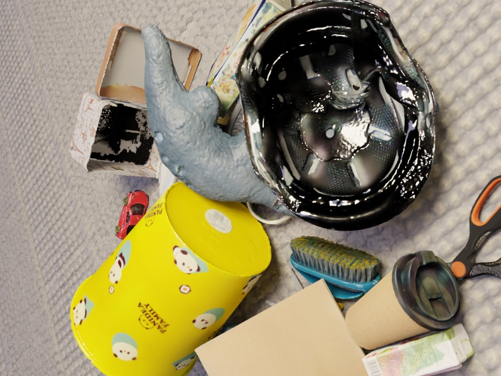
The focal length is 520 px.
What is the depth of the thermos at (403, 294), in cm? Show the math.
Opposite edges: (344, 316), (459, 284)
Physical size across the view ≈ 14.3 cm
Apparent size = √((459 − 344)² + (316 − 284)²) = 119 px
Depth = focal length × physical size / apparent size = 520 × 14.3 / 119 = 62.5 cm
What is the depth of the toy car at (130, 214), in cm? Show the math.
Opposite edges: (137, 190), (123, 239)
Physical size across the view ≈ 10.4 cm
Apparent size = √((137 − 123)² + (239 − 190)²) = 51 px
Depth = focal length × physical size / apparent size = 520 × 10.4 / 51 = 106.0 cm
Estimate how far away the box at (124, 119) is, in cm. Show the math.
Opposite edges: (140, 29), (89, 171)
Physical size across the view ≈ 27.4 cm
Apparent size = √((140 − 89)² + (171 − 29)²) = 151 px
Depth = focal length × physical size / apparent size = 520 × 27.4 / 151 = 94.4 cm
